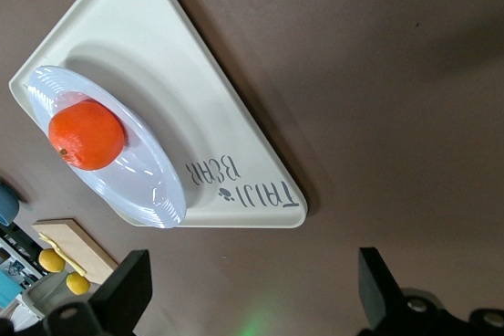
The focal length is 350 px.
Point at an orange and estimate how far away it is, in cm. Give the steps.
Position in the image: (86, 132)
Edge pixels: (66, 108), (109, 162)
Span in the image = sqrt((109 - 66)^2 + (162 - 108)^2) = 69 px
Physical span: about 7.1 cm
Distance = focal length * physical span / span in the image = 350 * 7.1 / 69 = 36.0 cm
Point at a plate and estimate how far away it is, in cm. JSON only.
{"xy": [140, 183], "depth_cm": 44.4}
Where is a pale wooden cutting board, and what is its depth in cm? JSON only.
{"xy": [65, 232], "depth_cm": 82.5}
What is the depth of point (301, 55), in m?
0.233
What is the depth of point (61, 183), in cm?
66.5
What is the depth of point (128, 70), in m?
0.332
